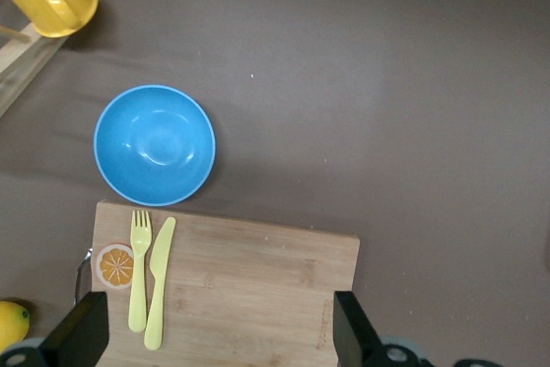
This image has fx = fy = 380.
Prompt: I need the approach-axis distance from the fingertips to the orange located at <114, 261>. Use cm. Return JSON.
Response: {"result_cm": 30}

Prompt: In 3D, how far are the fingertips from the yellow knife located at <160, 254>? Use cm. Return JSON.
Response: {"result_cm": 33}

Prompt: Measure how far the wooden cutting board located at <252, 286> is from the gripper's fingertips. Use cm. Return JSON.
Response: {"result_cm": 33}

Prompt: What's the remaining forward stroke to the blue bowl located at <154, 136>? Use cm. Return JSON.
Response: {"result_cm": 30}

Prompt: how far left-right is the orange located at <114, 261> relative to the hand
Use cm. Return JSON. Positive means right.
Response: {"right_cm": -15}

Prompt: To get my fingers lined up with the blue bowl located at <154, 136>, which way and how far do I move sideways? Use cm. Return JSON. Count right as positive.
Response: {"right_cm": -10}

